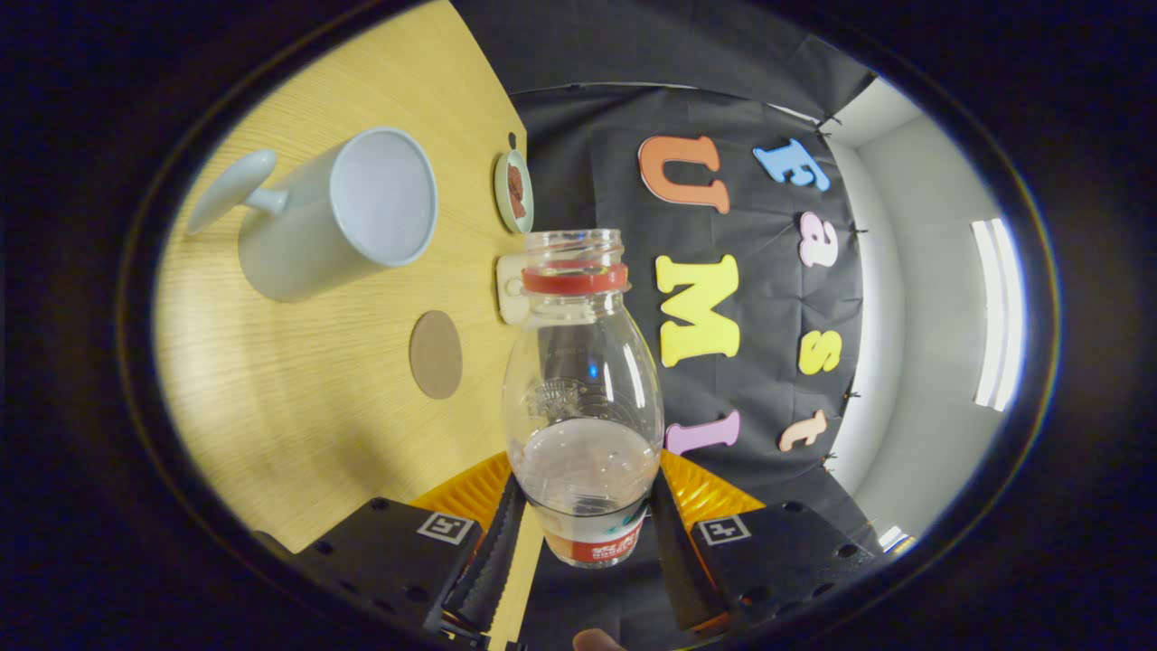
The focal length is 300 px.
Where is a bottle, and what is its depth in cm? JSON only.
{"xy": [580, 390], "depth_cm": 8.5}
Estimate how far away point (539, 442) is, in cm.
8.8
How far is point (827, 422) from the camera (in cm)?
103.2
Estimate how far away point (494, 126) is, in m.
0.48
